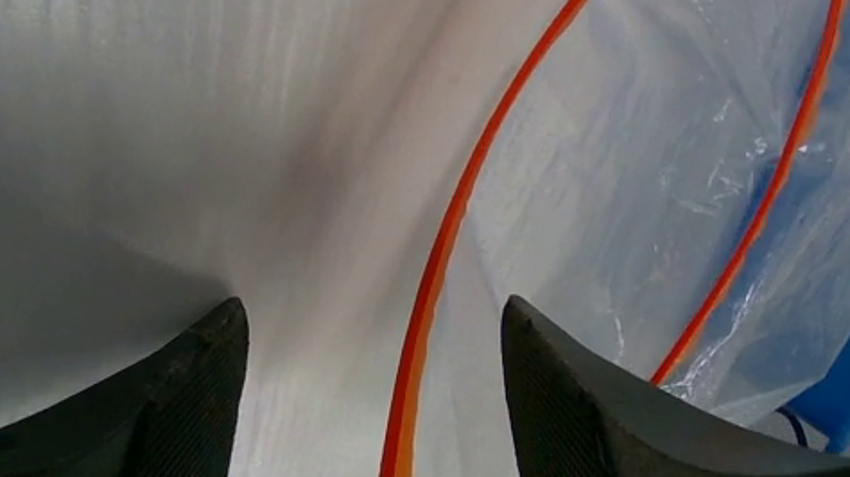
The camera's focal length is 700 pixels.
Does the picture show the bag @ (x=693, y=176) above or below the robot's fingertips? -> In the picture, the bag @ (x=693, y=176) is above the robot's fingertips.
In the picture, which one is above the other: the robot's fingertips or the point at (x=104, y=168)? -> In the picture, the point at (x=104, y=168) is above the robot's fingertips.
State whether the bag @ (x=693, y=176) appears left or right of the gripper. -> Hmm, right.
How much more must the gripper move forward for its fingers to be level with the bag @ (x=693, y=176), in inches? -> The bag @ (x=693, y=176) is 6.5 inches ahead.
